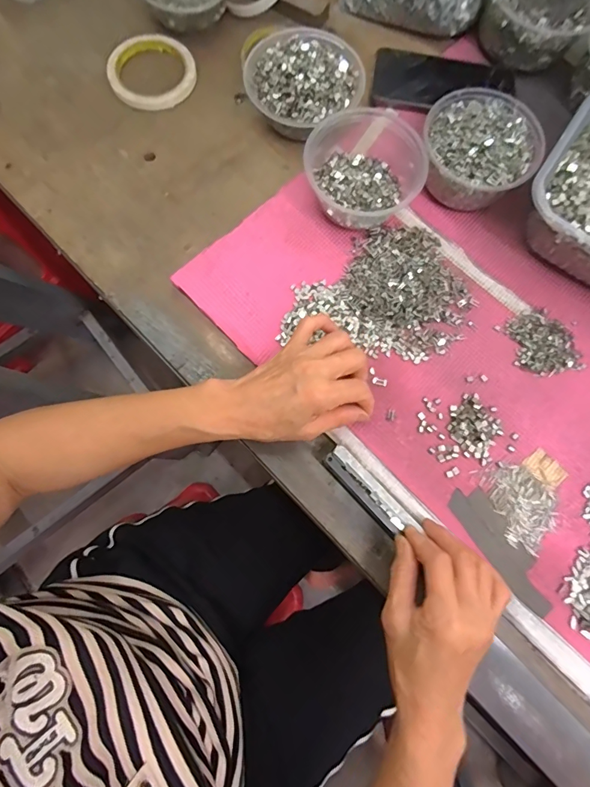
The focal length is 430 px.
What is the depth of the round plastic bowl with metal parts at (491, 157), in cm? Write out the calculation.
Edge pixels: (479, 87), (479, 210)
Real size ≈ 12.6 cm
Size in pixels = 210 − 87 = 123 px
Distance = focal length × real size ÷ size in pixels = 430 × 12.6 ÷ 123 = 44.0 cm
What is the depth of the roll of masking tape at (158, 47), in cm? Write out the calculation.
Edge pixels: (106, 73), (197, 73)
Real size ≈ 10.4 cm
Size in pixels = 197 − 106 = 91 px
Distance = focal length × real size ÷ size in pixels = 430 × 10.4 ÷ 91 = 49.1 cm
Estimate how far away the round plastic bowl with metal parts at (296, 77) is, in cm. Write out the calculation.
Edge pixels: (256, 109), (350, 46)
Real size ≈ 12.1 cm
Size in pixels = √((350 − 256)² + (109 − 46)²) = 113 px
Distance = focal length × real size ÷ size in pixels = 430 × 12.1 ÷ 113 = 46.0 cm
